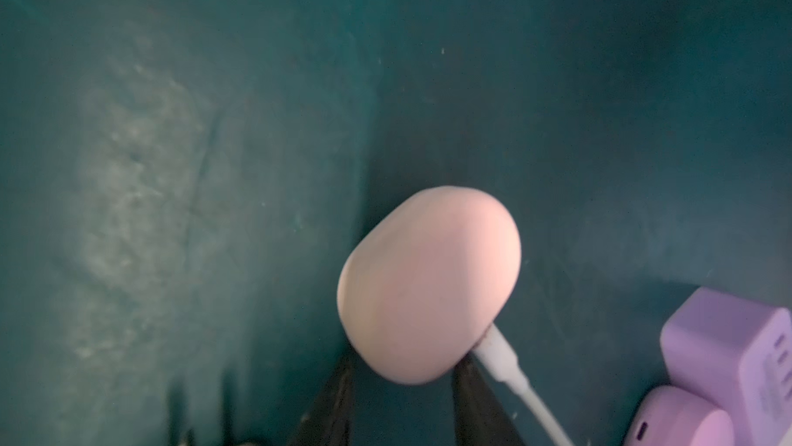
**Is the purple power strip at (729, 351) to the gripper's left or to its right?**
right

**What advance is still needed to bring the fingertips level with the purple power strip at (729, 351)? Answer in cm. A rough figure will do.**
4

